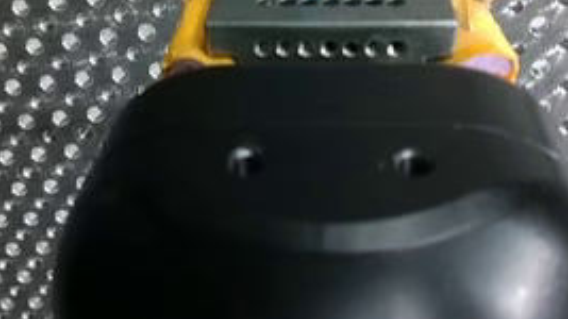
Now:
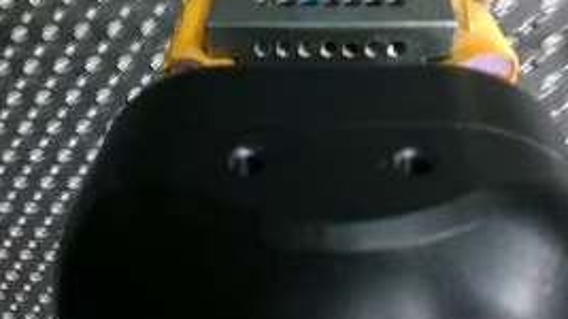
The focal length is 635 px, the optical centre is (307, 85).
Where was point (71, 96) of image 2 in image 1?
out of view
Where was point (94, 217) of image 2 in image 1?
on the gripper
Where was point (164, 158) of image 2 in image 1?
on the gripper
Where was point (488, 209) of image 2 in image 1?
on the gripper
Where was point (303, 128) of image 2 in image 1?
on the gripper
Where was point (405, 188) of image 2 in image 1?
on the gripper
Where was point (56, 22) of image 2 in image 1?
out of view
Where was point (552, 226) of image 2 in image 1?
on the gripper
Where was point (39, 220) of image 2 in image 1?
out of view
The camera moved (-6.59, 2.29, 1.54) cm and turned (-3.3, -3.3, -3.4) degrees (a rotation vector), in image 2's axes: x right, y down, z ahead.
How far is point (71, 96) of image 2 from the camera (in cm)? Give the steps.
Match in image 1: out of view, so can't triangulate
Depth ≈ 37.2 cm
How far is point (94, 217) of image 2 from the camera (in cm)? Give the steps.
Match in image 1: it moves with the camera, so can't triangulate
Depth ≈ 7.6 cm
